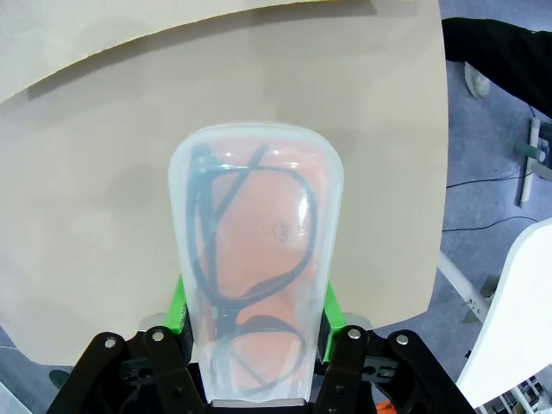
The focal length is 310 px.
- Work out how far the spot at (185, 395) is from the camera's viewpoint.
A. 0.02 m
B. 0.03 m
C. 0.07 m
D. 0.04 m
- C.
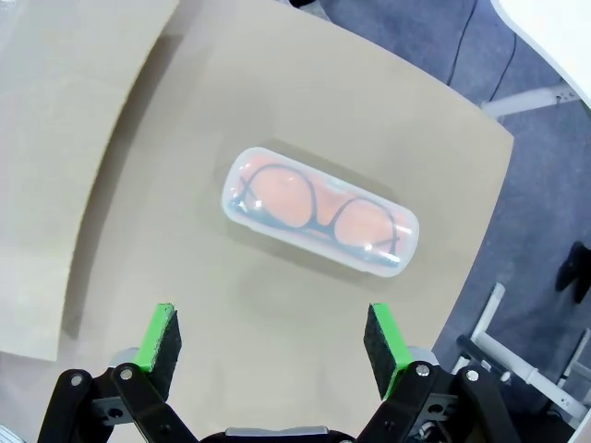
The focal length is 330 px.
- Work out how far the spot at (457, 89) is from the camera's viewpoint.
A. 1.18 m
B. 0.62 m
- A.
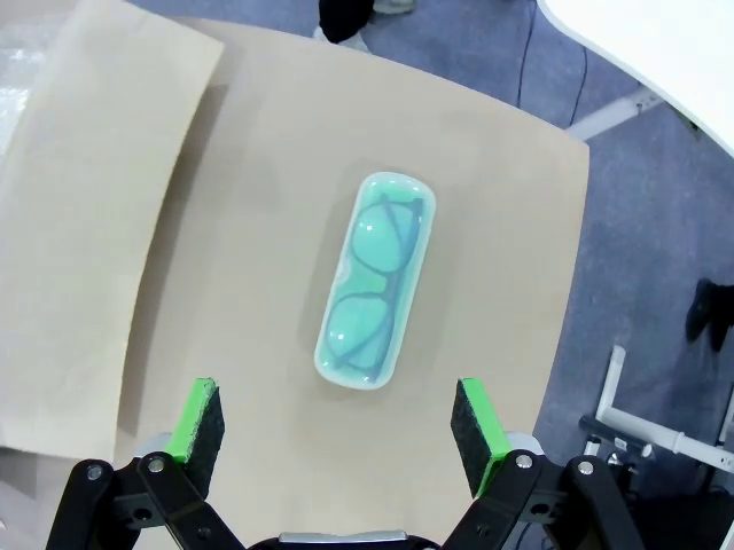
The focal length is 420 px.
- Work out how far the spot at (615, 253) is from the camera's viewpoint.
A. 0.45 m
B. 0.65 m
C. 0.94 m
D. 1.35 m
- D.
